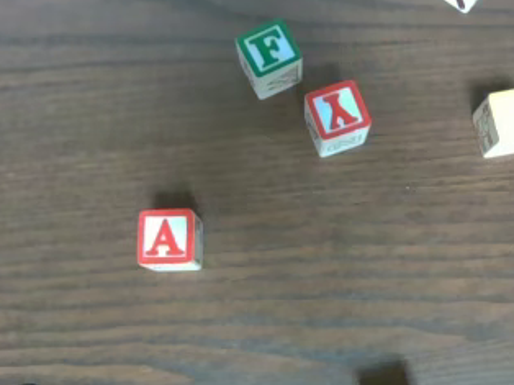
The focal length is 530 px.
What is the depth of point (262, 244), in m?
0.320
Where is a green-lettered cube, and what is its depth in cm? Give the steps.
Location: (269, 49)
Edge pixels: (255, 28), (285, 88)
Apparent size = sqrt((285 - 255)^2 + (88 - 28)^2) = 67 px
True size ≈ 4.0 cm
Depth = focal length * true size / apparent size = 530 * 4.0 / 67 = 31.6 cm
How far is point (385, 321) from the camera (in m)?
0.312
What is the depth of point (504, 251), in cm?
32.1
